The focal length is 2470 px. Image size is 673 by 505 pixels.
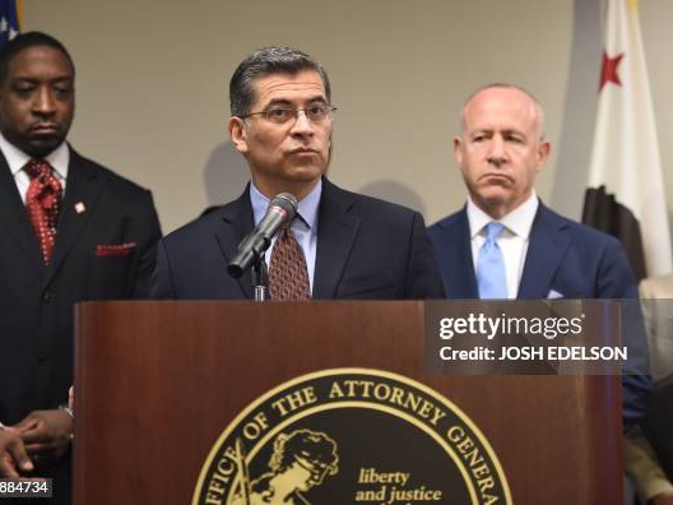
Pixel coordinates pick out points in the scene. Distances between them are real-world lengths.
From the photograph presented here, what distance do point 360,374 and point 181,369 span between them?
11.6 inches

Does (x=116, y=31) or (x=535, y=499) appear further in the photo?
(x=116, y=31)

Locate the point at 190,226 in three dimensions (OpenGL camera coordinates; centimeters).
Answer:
(-33, 6, -562)

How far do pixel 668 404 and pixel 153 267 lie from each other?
12.5 feet

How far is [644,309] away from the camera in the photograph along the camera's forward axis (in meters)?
4.06

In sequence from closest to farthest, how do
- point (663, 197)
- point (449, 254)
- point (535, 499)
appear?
point (535, 499) → point (449, 254) → point (663, 197)

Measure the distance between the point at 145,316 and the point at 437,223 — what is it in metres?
4.15

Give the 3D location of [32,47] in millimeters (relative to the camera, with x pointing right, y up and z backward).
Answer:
(-983, 661, -7991)

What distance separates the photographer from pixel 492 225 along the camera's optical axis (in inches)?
311

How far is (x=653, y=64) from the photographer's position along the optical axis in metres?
10.2

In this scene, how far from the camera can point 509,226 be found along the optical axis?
7888 millimetres

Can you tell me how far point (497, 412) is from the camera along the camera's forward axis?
3.99 metres

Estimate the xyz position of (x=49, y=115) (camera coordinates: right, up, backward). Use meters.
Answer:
(-0.90, 0.43, -7.78)

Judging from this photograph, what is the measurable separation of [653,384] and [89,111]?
6540 mm

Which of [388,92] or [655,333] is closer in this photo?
[655,333]

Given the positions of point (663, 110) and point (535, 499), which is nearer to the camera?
point (535, 499)

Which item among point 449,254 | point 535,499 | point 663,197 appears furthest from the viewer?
point 663,197

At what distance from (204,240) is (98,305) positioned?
143 cm

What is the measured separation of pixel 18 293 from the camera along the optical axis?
24.3ft

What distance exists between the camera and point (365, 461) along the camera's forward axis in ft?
13.0

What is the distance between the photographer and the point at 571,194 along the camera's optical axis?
10.3 m

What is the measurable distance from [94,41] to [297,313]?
21.4 feet

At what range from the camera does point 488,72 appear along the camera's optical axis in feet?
33.7
